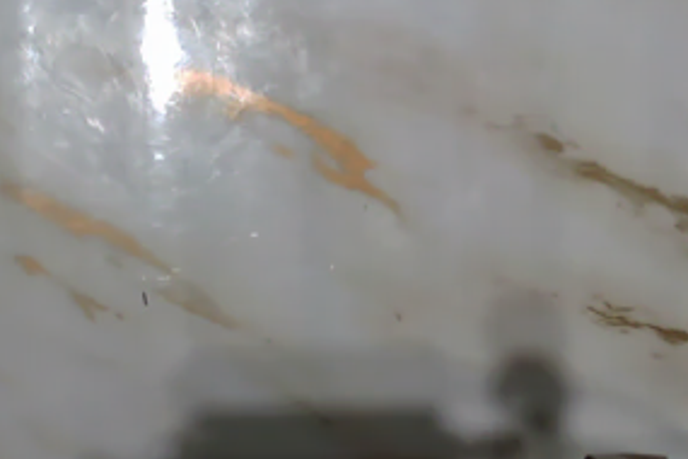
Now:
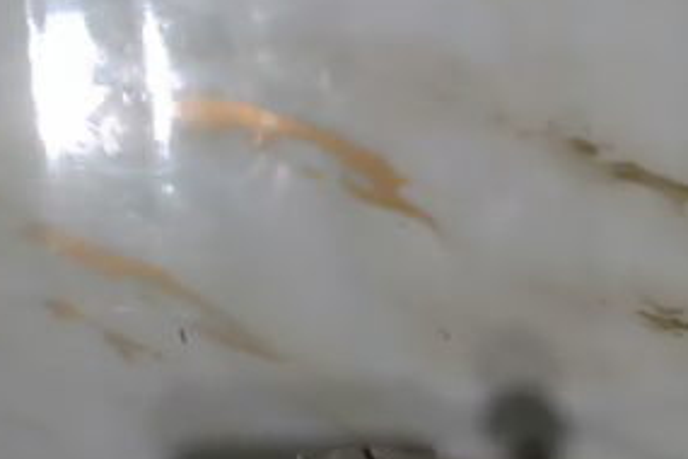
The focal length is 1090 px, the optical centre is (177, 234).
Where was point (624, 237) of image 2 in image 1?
[582, 235]
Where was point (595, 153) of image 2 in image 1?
[560, 150]
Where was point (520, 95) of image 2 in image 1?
[493, 89]
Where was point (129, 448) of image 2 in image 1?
[87, 403]
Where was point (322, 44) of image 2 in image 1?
[303, 25]
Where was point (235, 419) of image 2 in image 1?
[191, 383]
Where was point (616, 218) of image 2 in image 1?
[577, 216]
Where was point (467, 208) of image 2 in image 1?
[432, 196]
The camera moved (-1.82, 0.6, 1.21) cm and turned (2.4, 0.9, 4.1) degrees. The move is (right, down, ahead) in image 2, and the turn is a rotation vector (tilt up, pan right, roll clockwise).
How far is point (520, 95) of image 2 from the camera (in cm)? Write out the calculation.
In image 1: (493, 89)
Lens distortion: small
With the camera's turn undone = (493, 89) rotated by (-2.4, -0.9, -4.1) degrees = (464, 114)
Parallax in x = 464 − 520 = -56 px
Pixels from centre = 464 − 177 = 287 px
Depth = (focal length × move right − pixels from centre × move ahead) / parallax = (1090 × (-1.82) − 287 × 1.21) / (-56) = (-1983.8 − 347.27) / (-56) = -2331.07 / (-56) = 41.6 cm
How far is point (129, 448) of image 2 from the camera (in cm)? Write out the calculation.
In image 1: (87, 403)
Lens distortion: small
With the camera's turn undone = (87, 403) rotated by (-2.4, -0.9, -4.1) degrees = (83, 457)
Parallax in x = 83 − 129 = -46 px
Pixels from centre = 83 − 177 = -94 px
Depth = (focal length × move right − pixels from centre × move ahead) / parallax = (1090 × (-1.82) − (-94) × 1.21) / (-46) = (-1983.8 − (-113.74)) / (-46) = -1870.06 / (-46) = 40.7 cm
